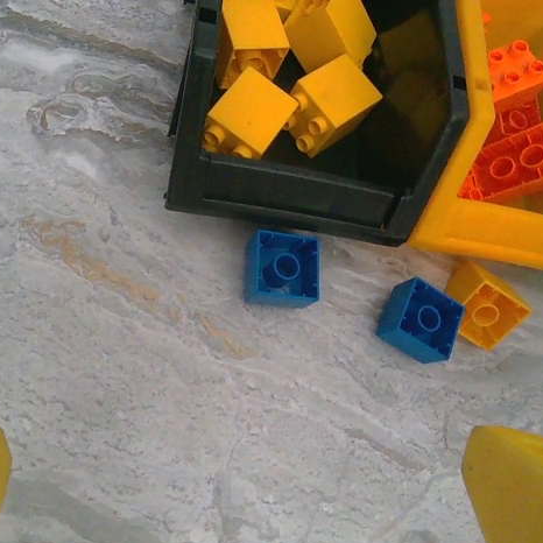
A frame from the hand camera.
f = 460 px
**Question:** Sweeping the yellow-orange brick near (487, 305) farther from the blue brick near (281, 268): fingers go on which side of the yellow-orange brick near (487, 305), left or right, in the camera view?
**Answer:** left

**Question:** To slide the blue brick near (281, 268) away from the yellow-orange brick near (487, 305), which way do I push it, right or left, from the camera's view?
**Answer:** left

